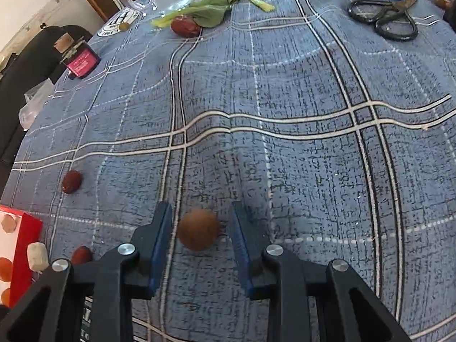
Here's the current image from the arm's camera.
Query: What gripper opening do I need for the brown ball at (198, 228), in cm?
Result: 2 centimetres
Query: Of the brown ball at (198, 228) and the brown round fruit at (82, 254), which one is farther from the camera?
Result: The brown round fruit
